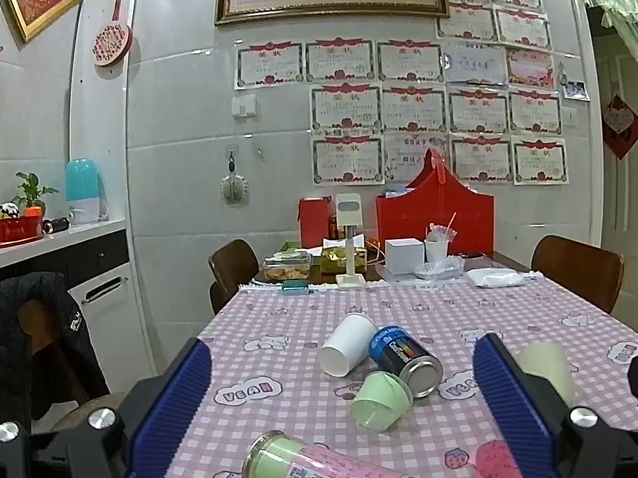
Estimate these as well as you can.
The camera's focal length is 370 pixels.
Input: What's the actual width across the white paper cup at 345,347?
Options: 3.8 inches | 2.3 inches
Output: 2.3 inches
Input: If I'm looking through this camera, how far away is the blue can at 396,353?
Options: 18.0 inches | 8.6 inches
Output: 18.0 inches
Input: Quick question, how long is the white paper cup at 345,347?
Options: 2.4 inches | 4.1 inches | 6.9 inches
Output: 4.1 inches
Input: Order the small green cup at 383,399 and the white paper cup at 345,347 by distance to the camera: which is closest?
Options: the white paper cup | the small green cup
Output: the small green cup
